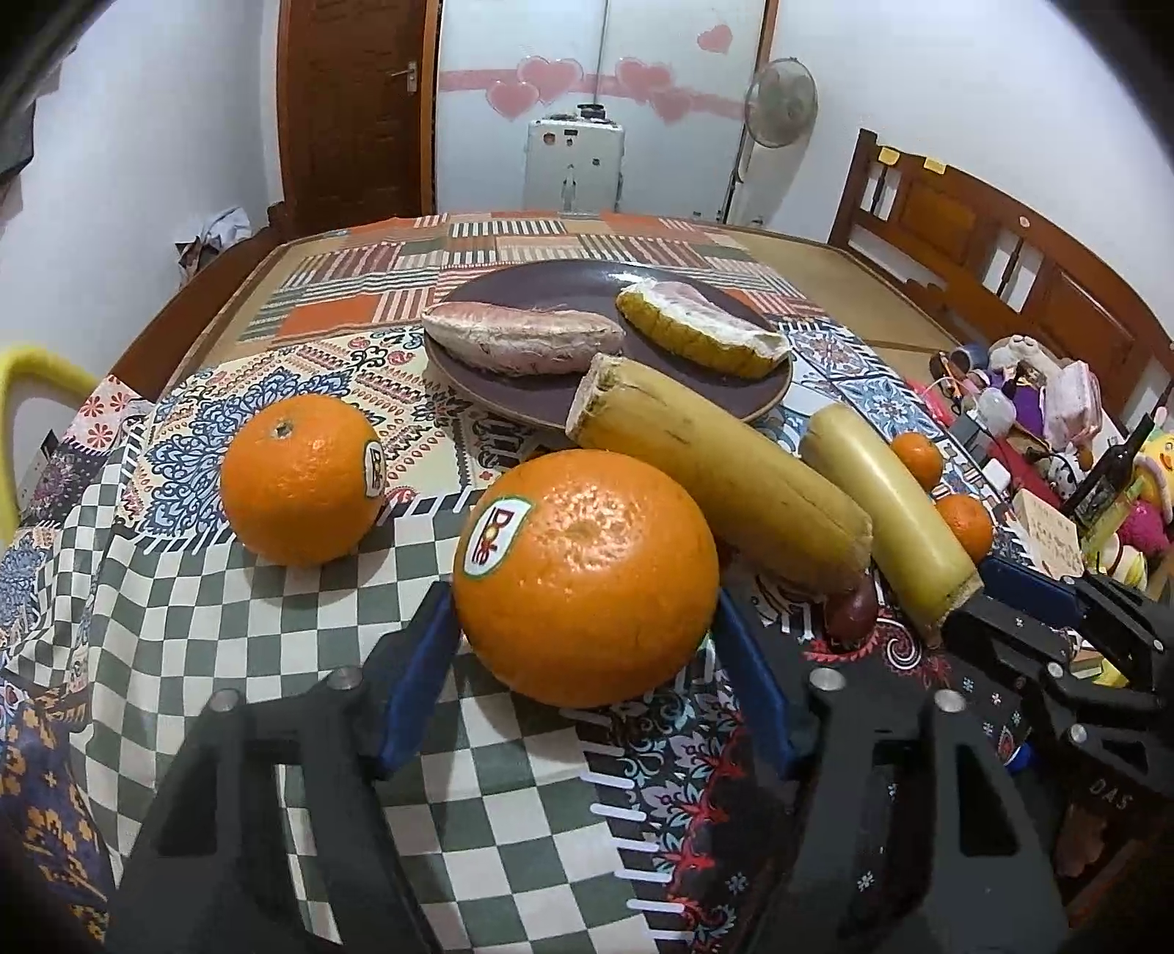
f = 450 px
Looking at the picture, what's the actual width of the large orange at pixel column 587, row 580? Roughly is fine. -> A grasp on the large orange at pixel column 587, row 580 requires a jaw opening of about 6 cm.
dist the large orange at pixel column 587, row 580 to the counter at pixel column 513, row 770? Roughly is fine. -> The segment joining the large orange at pixel column 587, row 580 and the counter at pixel column 513, row 770 has a length of 6 cm.
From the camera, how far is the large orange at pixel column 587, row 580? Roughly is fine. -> The image puts the large orange at pixel column 587, row 580 at a depth of 9 cm.
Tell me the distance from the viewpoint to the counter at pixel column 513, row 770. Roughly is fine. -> The distance between the lens and the counter at pixel column 513, row 770 is 10 cm.
